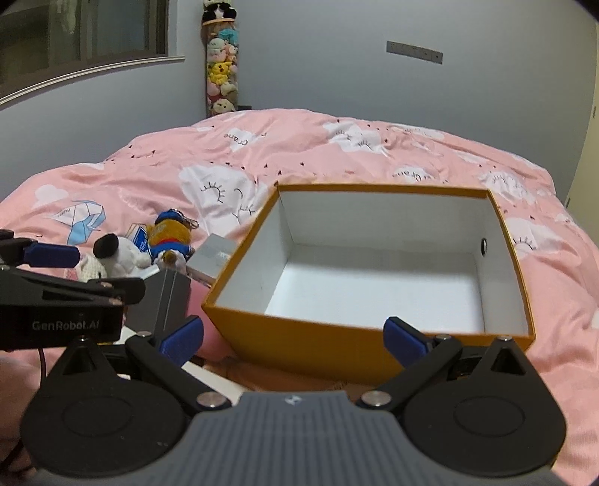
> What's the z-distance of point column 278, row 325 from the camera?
21.8 cm
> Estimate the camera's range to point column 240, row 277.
32.0 cm
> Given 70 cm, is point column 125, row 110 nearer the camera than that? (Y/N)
N
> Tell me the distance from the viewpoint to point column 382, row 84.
174.6 cm
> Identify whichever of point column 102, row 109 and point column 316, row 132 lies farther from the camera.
Point column 102, row 109
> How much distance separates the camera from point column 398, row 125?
116.8 cm
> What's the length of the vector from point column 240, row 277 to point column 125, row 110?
169.5 cm
